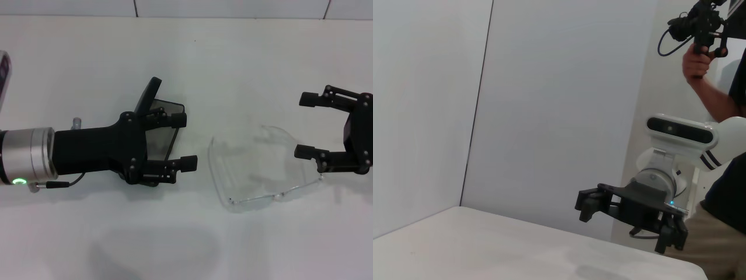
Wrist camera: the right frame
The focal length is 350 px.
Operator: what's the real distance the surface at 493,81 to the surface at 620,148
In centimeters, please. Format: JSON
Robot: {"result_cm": 33.8}
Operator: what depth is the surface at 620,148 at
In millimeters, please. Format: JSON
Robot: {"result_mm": 821}
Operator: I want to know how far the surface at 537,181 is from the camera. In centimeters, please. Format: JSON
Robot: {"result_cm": 85.4}
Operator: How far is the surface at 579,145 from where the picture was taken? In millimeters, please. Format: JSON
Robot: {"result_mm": 828}
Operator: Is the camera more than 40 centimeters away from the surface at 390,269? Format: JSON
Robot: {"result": true}
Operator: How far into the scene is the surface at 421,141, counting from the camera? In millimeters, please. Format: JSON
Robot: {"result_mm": 687}
